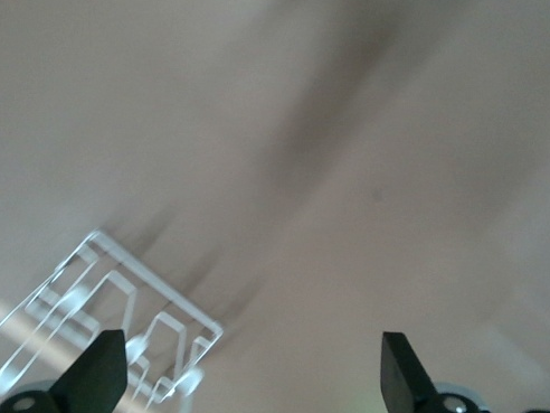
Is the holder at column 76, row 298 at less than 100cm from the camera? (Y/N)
Y
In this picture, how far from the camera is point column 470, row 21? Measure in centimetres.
The camera is 62.1cm from point column 470, row 21.
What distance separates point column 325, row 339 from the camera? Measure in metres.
0.658m or so.
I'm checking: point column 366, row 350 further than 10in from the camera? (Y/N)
Y
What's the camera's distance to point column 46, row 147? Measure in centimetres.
Close to 56.5cm.
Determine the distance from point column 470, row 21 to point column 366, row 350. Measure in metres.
It's about 0.517m.
